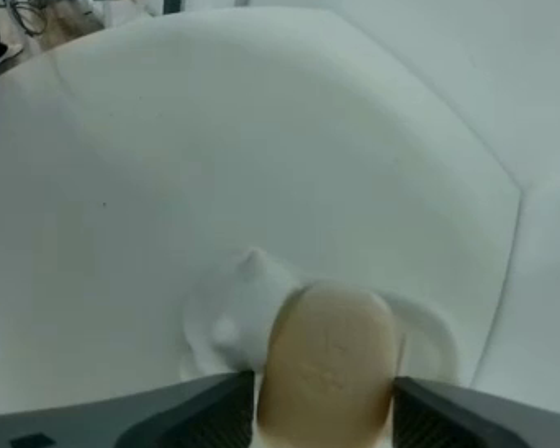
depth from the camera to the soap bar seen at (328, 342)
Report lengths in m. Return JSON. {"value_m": 0.091}
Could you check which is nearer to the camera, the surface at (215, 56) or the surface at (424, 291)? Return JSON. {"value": "surface at (424, 291)"}
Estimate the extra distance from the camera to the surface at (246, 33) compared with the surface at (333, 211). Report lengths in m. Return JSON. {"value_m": 0.116}
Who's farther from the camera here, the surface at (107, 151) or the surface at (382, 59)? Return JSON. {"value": "surface at (382, 59)"}
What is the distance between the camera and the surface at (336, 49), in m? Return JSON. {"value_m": 0.372}
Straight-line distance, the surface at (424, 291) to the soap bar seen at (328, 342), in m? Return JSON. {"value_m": 0.160}
